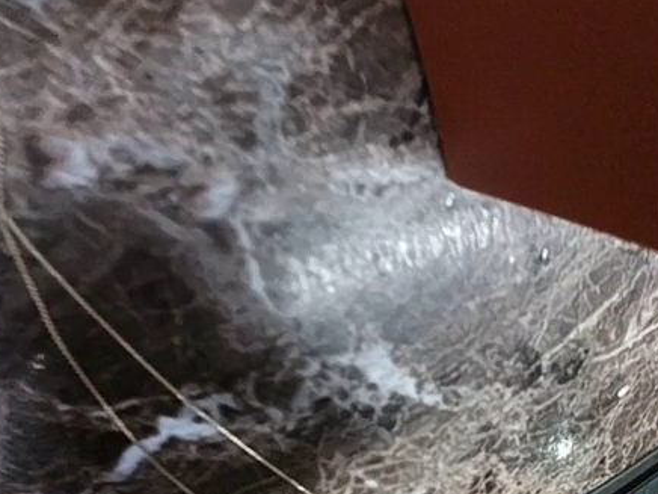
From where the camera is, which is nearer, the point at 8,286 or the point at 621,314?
the point at 8,286

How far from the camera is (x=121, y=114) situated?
7.9 centimetres

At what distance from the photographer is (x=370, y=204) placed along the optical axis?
9.7 cm

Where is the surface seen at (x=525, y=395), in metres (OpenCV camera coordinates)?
(0.052, 0.039, 0.126)

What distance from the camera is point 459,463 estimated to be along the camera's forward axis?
0.125 metres

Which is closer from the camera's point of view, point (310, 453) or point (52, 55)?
point (52, 55)

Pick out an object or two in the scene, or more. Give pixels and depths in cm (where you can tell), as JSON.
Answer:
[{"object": "marble table", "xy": [334, 266], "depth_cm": 9.8}, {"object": "thin pale chain", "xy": [76, 372]}]

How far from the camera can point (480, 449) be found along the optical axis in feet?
0.414

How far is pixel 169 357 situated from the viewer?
92mm

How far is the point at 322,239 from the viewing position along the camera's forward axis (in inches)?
3.79

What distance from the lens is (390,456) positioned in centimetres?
11.6

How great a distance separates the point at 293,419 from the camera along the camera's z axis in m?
0.105

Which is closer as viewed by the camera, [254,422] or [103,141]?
[103,141]

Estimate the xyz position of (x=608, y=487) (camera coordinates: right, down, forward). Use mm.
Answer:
(103, 89, 159)

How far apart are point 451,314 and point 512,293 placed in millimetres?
17

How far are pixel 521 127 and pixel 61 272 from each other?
3.10 inches

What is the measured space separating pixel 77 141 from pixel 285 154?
3.6cm
